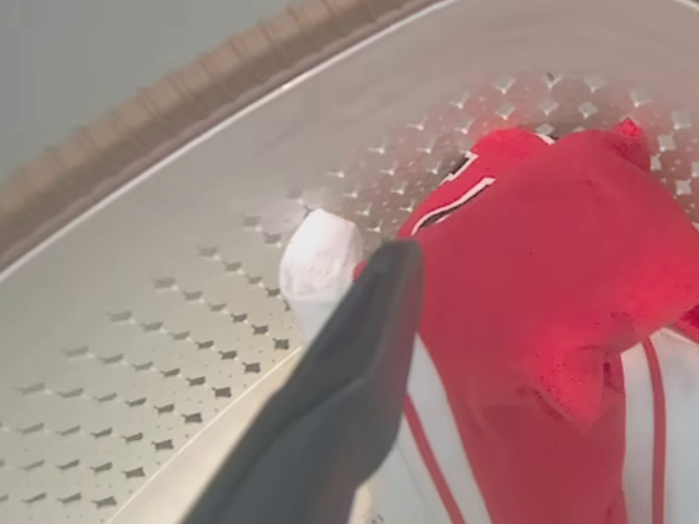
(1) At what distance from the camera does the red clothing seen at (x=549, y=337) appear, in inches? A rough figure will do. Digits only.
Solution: 7
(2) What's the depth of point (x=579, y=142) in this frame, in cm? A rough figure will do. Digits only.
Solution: 19
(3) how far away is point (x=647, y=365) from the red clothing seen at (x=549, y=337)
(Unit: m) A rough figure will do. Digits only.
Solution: 0.05
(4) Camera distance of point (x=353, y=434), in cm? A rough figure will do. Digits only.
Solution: 8
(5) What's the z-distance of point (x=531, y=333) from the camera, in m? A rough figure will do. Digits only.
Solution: 0.18
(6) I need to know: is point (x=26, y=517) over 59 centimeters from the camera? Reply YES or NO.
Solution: NO
